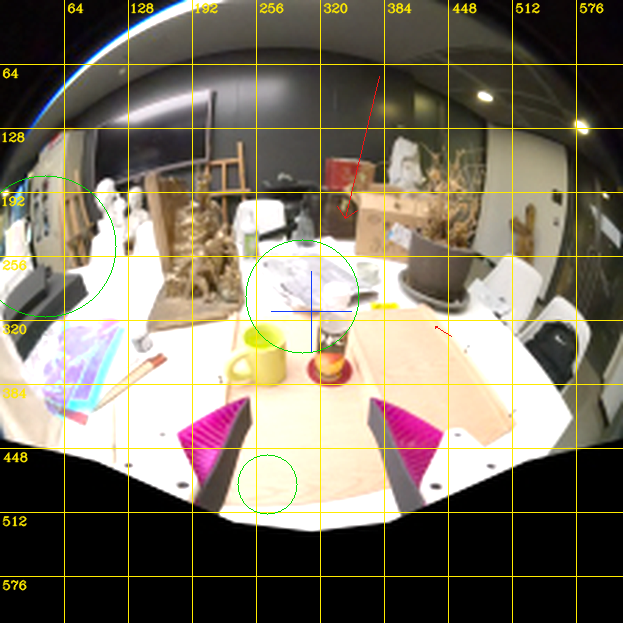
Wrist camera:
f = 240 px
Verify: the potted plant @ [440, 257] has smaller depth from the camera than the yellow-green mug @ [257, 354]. no
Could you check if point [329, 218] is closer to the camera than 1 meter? no
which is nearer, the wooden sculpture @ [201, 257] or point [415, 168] the wooden sculpture @ [201, 257]
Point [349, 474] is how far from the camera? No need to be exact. approx. 0.30 meters
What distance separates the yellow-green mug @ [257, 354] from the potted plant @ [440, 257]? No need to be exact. approx. 0.56 meters
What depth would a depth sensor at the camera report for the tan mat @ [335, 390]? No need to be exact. approx. 0.43 meters
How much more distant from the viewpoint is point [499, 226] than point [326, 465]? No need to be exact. approx. 2.61 meters
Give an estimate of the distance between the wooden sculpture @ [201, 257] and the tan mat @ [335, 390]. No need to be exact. approx. 0.45 meters
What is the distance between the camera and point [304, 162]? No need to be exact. approx. 2.18 meters
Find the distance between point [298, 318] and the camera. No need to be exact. approx. 0.62 meters
